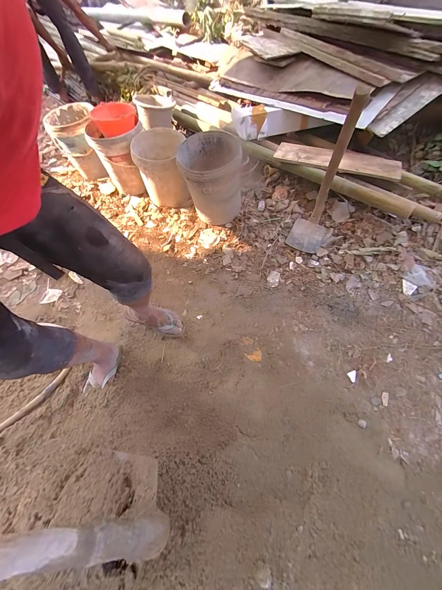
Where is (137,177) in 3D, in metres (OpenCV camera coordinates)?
(-0.480, -0.689, 1.397)

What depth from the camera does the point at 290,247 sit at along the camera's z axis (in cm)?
123.9

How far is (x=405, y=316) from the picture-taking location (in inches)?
40.93

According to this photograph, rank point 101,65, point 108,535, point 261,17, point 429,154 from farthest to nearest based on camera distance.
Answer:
point 101,65 → point 261,17 → point 429,154 → point 108,535

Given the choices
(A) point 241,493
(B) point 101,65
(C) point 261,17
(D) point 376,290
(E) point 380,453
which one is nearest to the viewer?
(A) point 241,493

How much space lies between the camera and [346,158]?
126.4cm

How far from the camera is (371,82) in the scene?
1.20m

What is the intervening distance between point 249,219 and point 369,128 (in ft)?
2.62

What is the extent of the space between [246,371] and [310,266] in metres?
0.60

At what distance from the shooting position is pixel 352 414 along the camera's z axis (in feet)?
2.94

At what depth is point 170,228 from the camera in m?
1.41

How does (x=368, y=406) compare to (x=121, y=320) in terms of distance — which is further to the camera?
(x=121, y=320)

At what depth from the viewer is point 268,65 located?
4.850 ft

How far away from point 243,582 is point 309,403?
19.95 inches

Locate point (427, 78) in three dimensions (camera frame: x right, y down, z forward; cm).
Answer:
(114.8, -120.5, 123.5)

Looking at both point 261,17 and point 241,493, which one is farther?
point 261,17

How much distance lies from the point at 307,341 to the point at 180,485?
2.194 feet

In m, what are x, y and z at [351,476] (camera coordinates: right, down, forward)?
(0.392, 0.539, 0.759)

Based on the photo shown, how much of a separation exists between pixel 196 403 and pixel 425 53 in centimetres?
209.4

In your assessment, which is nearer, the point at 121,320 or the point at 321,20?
the point at 121,320

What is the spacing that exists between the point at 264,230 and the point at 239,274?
299 mm

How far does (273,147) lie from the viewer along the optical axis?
1.41m

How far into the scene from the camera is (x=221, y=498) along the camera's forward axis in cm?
66.3
